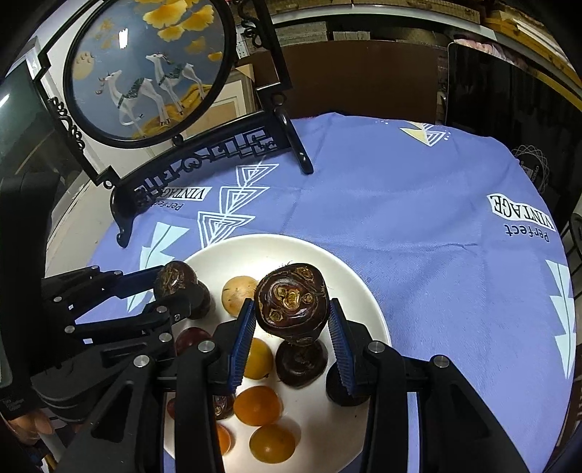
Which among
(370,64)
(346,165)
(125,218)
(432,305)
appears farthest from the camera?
(370,64)

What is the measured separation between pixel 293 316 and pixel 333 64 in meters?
0.996

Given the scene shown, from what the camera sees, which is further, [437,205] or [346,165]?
[346,165]

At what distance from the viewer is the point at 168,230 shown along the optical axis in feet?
1.086

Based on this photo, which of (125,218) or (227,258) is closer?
(227,258)

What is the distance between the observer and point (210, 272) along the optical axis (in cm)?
24.0

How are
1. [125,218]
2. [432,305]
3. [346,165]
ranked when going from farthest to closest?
[125,218], [346,165], [432,305]

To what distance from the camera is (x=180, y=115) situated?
274 mm

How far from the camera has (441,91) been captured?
1.940 ft

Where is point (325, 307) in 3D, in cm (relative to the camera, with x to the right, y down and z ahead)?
(1.7, 3.0, 10.9)

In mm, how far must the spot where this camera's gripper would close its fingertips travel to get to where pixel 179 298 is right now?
78

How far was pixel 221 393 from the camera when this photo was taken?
0.205 ft

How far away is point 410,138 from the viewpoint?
1.090 ft

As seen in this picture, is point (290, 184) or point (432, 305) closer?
point (432, 305)

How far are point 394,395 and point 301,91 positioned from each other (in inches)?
42.39

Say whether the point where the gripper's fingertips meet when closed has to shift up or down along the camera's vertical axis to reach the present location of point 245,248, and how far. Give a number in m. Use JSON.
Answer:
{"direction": "up", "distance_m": 0.036}

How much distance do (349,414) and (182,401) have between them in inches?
5.96

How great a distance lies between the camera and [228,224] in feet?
0.990

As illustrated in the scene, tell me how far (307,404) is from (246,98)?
45.28 inches

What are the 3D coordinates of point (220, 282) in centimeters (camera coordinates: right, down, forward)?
(-8.0, 3.8, 23.9)

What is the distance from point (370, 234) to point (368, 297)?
0.311ft

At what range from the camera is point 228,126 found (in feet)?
1.022

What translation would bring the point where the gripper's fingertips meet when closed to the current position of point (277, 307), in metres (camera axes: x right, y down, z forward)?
(-0.008, -0.007, -0.022)

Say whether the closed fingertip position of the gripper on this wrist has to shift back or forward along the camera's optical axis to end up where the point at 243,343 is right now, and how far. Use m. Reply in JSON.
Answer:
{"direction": "back", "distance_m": 0.043}

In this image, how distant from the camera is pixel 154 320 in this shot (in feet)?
0.336

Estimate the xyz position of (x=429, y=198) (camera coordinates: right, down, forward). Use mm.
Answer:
(179, -64, 249)

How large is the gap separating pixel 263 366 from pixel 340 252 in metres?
0.143
